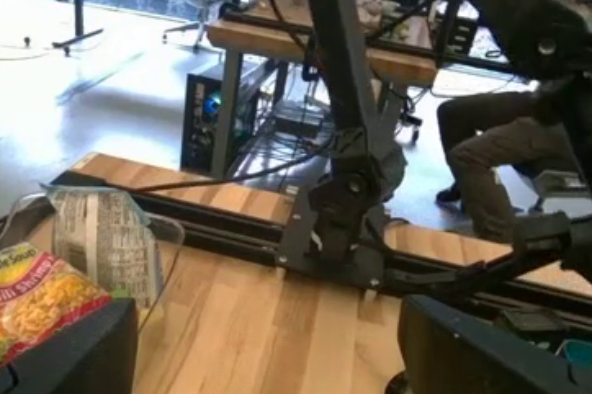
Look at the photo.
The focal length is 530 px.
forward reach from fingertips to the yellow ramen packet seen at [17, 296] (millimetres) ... 275
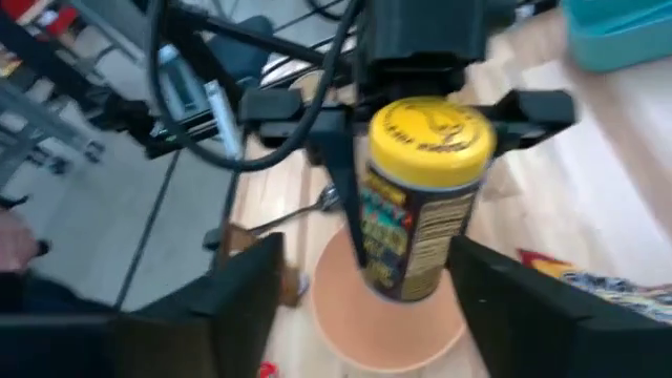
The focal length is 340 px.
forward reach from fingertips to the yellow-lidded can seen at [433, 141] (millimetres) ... 28
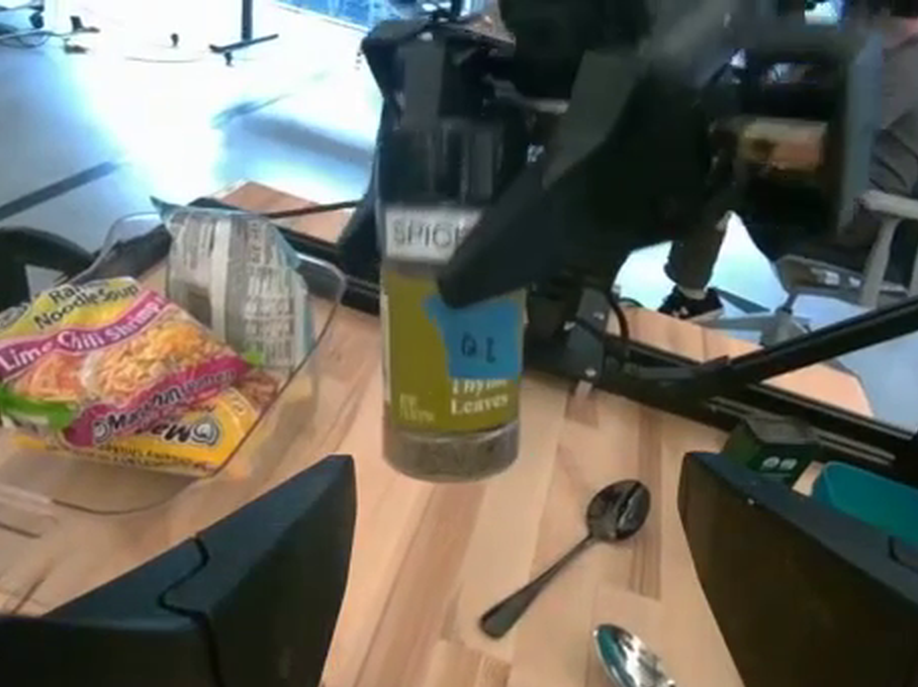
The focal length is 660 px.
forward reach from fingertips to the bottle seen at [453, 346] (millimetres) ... 78
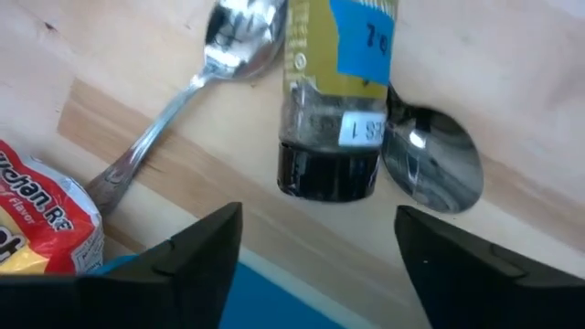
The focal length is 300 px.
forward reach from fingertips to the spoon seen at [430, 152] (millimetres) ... 45
